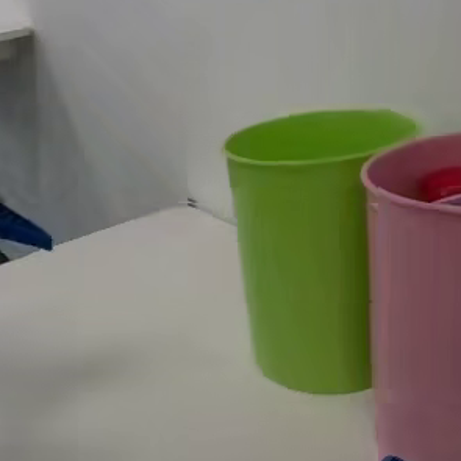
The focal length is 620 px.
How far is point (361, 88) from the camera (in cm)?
67.0
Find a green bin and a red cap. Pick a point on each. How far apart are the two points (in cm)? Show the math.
Green bin: pixel (308, 255), depth ~ 49.0 cm
Red cap: pixel (446, 183), depth ~ 44.5 cm
Difference across the image ~ 10.2 cm
Depth difference = 49.0 - 44.5 = 4.5 cm
Distance = sqrt(difference across the image**2 + depth difference**2) = sqrt(10.2**2 + 4.5**2) = 11.1 cm
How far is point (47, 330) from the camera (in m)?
0.77
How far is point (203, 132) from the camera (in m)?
0.96
